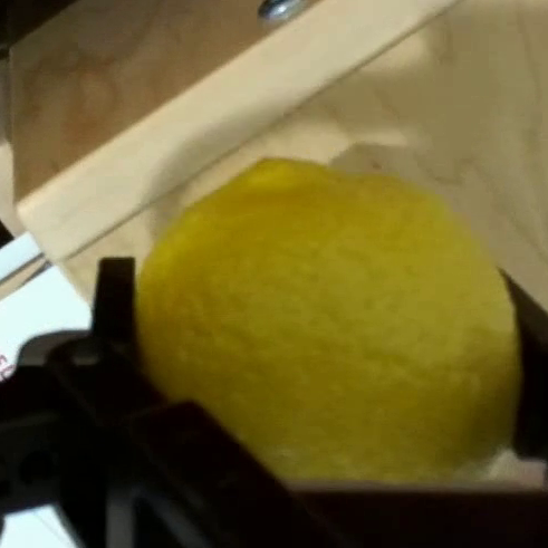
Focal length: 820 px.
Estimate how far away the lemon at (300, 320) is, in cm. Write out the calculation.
Actual size ≈ 6.2 cm
Endpoints: (136, 318), (513, 323)
Apparent size = sqrt((513 - 136)^2 + (323 - 318)^2) = 377 px
Depth = focal length * actual size / apparent size = 820 * 6.2 / 377 = 13.5 cm
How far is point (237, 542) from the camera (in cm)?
7.7
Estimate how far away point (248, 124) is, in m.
0.195
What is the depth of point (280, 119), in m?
0.196
